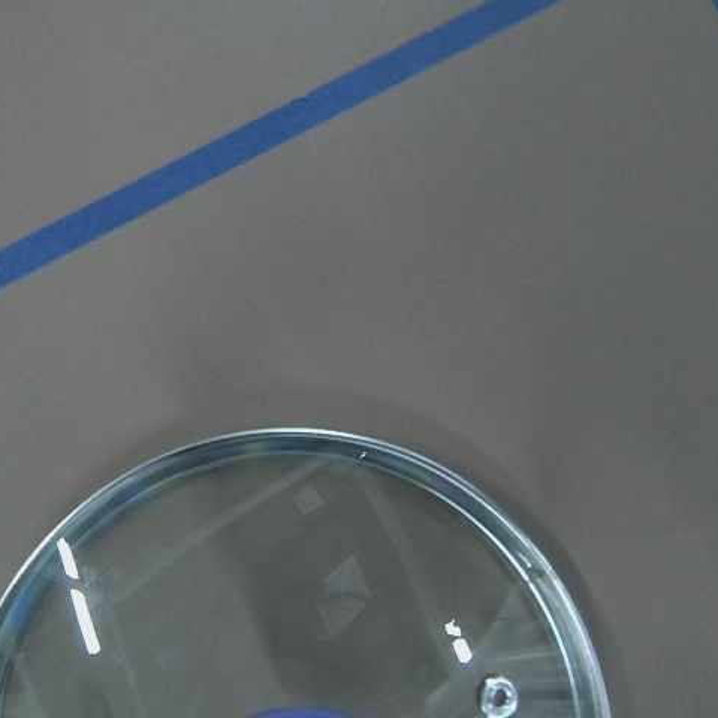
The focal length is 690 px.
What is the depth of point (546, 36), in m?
0.214
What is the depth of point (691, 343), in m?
0.208
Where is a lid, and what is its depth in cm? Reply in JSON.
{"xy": [275, 572], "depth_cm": 19.8}
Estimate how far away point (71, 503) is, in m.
0.198
